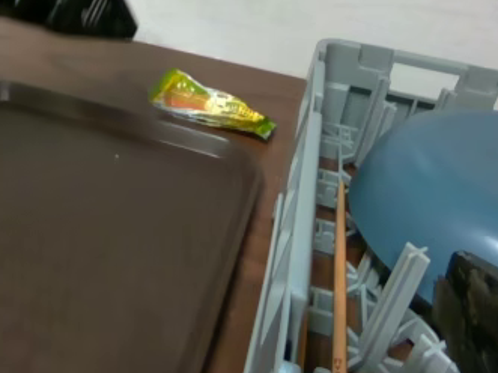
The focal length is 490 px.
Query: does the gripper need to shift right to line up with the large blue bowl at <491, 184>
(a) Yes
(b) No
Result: a
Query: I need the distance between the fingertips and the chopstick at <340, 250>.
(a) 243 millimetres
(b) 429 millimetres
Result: a
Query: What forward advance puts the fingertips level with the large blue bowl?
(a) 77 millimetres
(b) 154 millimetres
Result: b
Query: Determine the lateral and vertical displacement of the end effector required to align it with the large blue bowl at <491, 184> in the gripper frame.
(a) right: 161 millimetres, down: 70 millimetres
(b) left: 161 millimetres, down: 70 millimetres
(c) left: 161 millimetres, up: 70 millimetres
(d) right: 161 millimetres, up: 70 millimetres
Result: a
